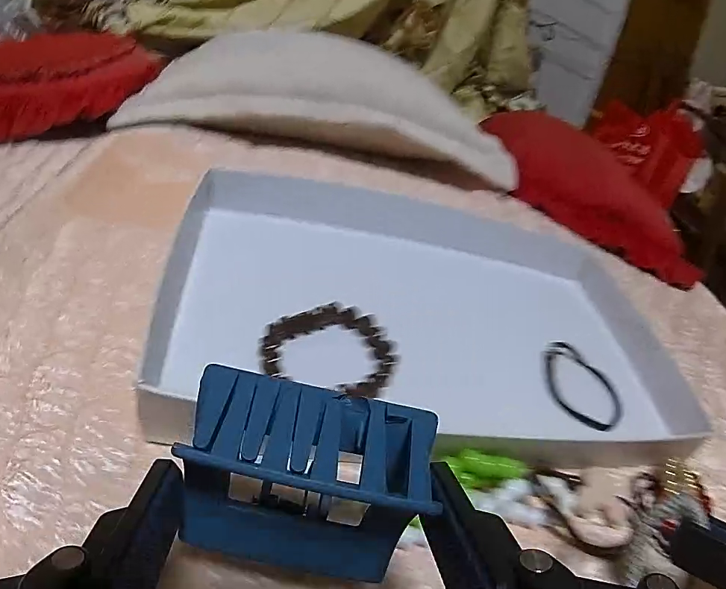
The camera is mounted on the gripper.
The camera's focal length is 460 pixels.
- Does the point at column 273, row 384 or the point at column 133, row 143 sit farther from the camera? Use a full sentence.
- Measured from the camera, the farther of the point at column 273, row 384 and the point at column 133, row 143 is the point at column 133, row 143.
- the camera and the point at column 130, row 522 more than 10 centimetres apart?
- no
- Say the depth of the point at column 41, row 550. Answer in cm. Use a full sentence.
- Measured from the camera, the point at column 41, row 550 is 10.9 centimetres away.
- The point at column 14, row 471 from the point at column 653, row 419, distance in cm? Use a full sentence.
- Between the point at column 14, row 471 and the point at column 653, row 419, the distance is 37.4 centimetres.
